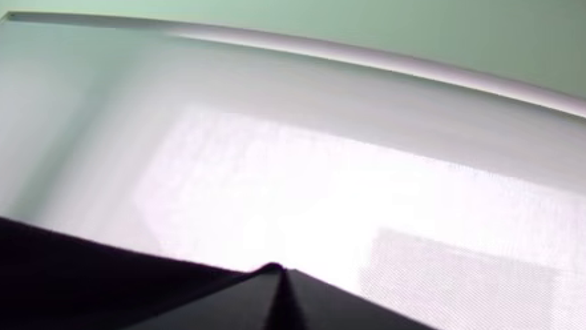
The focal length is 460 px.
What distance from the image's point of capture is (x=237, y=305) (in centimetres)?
7.5

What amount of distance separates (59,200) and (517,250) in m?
0.704

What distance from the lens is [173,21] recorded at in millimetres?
891

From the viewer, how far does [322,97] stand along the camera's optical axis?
0.749 metres

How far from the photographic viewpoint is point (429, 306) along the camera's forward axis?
0.538 m

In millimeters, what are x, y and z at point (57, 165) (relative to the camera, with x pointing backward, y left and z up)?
(-725, 411, -1)

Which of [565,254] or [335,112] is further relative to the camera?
[335,112]

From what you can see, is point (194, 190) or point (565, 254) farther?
point (194, 190)

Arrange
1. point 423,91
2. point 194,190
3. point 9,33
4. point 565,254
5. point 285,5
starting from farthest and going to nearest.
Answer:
point 9,33, point 285,5, point 423,91, point 194,190, point 565,254

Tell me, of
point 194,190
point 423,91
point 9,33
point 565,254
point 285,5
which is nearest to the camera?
point 565,254

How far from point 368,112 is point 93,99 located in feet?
1.674

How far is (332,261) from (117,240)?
0.314 metres

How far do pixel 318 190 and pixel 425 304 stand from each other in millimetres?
220

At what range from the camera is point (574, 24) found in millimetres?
809

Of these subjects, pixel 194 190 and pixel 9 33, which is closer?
pixel 194 190

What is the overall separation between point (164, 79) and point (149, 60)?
2.88 inches

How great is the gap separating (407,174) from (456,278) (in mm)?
170

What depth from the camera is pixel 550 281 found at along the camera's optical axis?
20.91 inches

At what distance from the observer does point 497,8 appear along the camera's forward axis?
847 mm

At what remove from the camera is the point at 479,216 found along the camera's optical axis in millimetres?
599

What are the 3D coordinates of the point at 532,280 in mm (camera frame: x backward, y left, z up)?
(-536, -319, -153)

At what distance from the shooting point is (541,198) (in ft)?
1.975

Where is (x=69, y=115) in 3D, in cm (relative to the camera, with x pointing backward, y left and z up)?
(-79.1, 42.3, 9.4)
